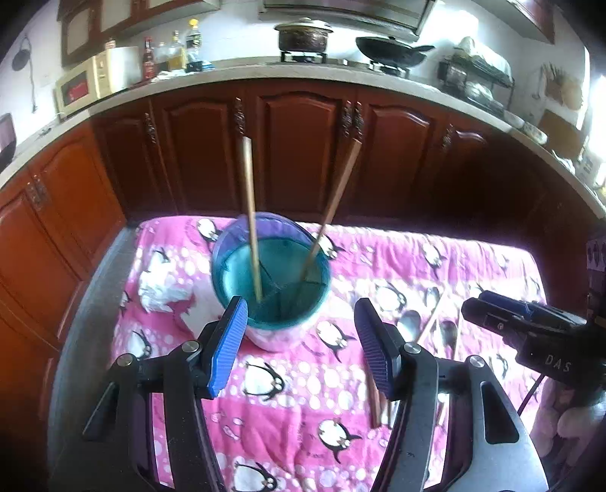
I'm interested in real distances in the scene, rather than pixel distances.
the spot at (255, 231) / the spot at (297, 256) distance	5.7 cm
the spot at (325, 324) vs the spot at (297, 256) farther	The spot at (325, 324)
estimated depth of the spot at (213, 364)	7.4 cm
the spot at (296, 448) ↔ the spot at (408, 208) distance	109.4 cm
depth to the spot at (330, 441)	20.1 cm
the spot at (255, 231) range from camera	26.3 cm
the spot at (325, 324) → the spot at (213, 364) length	25.9 cm
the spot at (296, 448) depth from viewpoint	19.5 cm
